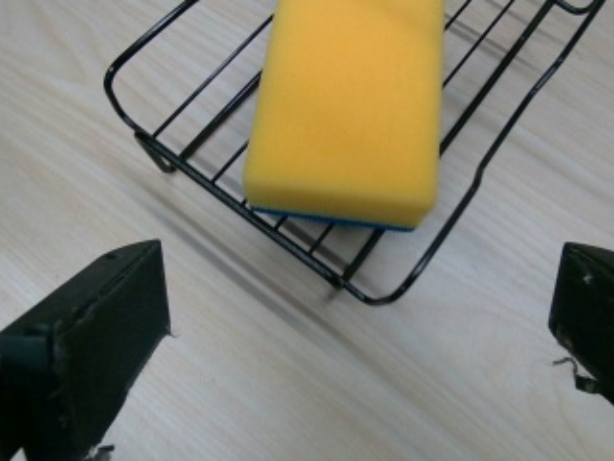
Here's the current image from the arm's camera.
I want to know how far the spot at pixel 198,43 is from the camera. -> 24.4cm
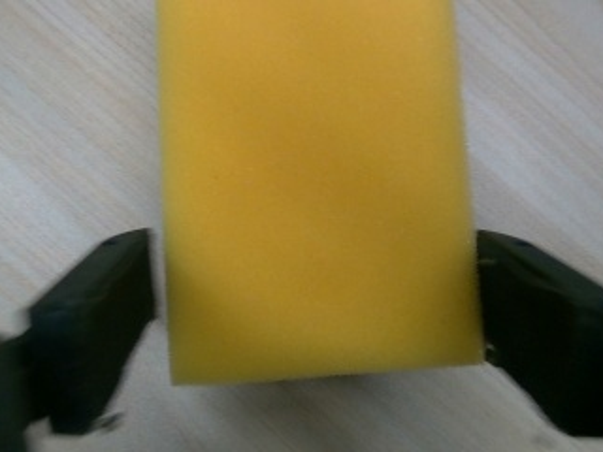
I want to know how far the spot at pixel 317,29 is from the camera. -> 9.0cm
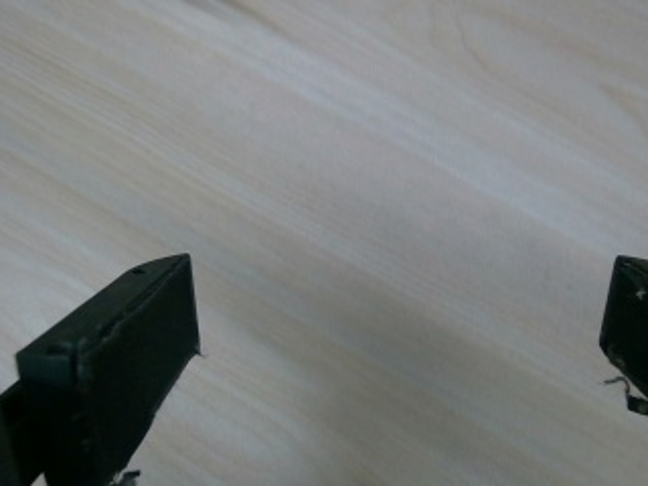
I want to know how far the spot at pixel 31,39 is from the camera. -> 21.0cm
